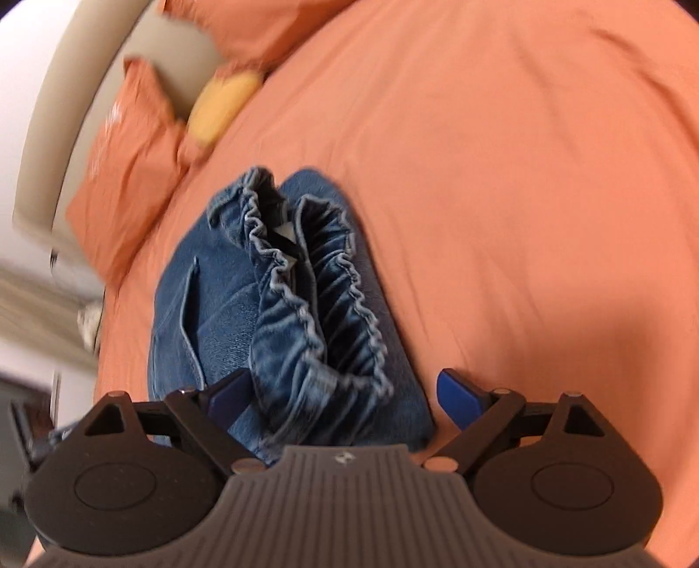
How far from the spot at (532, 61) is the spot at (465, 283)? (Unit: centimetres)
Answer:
About 16.9 centimetres
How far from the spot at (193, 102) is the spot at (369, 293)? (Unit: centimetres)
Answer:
About 78.2 centimetres
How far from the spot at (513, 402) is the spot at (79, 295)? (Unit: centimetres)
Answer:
About 184.6 centimetres
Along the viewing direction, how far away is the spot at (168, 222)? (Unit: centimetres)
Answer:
About 60.2 centimetres
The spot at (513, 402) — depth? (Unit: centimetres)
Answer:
About 8.2 centimetres
